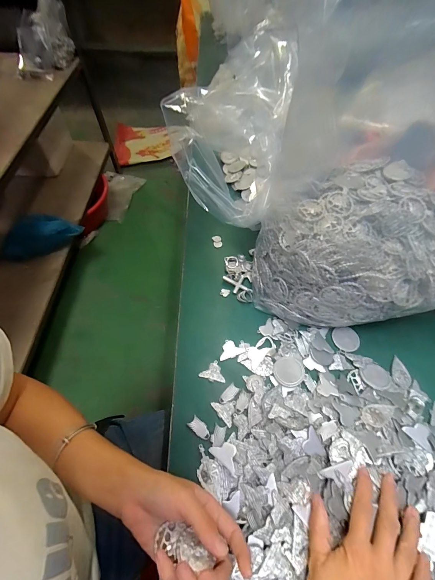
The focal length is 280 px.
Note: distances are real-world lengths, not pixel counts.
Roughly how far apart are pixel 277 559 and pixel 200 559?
0.265 feet

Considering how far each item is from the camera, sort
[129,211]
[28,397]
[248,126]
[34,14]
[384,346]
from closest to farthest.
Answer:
[28,397]
[384,346]
[248,126]
[34,14]
[129,211]

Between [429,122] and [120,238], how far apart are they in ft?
3.994

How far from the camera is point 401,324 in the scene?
0.411 meters

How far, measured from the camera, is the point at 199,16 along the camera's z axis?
38.94 inches

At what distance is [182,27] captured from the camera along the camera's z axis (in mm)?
1090

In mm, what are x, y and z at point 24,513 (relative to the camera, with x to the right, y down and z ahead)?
(-141, 163, 202)

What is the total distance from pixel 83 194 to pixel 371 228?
1.290 m

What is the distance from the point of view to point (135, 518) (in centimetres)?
27.1

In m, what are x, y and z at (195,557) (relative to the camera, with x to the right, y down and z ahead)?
(-0.020, 0.241, 0.250)

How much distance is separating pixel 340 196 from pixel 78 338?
1183 mm

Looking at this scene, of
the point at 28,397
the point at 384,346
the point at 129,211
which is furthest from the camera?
the point at 129,211

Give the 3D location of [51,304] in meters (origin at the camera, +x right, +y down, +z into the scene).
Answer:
(-0.739, 0.064, 1.233)

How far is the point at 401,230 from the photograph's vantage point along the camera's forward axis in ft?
1.085

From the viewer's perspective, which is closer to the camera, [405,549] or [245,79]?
[405,549]

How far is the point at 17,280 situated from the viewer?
104.4cm

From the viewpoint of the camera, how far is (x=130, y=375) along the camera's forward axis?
49.56 inches

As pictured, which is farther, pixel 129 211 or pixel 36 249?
pixel 129 211

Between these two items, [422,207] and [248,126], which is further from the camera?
[248,126]

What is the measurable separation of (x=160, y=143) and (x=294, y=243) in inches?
63.98

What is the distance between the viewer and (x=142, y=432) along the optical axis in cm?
47.5

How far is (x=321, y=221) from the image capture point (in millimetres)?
342

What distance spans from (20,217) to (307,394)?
1.170 m
